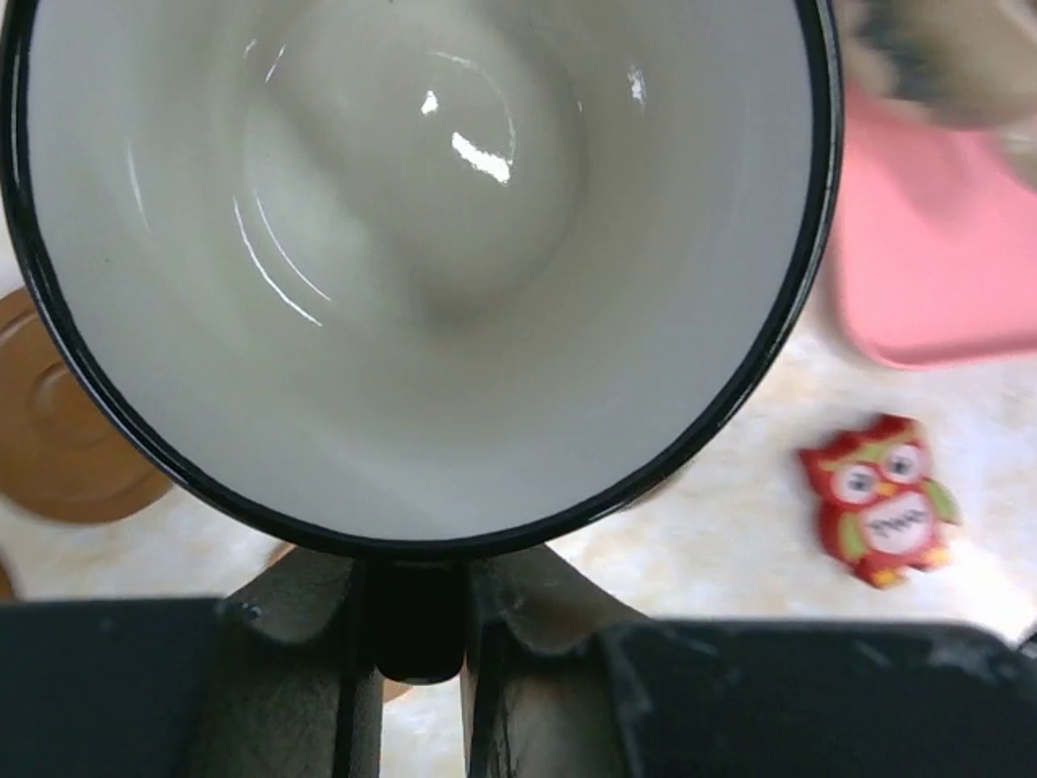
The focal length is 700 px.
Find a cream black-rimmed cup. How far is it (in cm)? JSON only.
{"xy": [420, 234], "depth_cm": 12.5}
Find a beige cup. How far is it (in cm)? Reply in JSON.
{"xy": [972, 64], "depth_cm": 24.3}
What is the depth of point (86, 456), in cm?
30.9
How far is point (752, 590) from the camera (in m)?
0.332
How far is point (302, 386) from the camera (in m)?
0.109
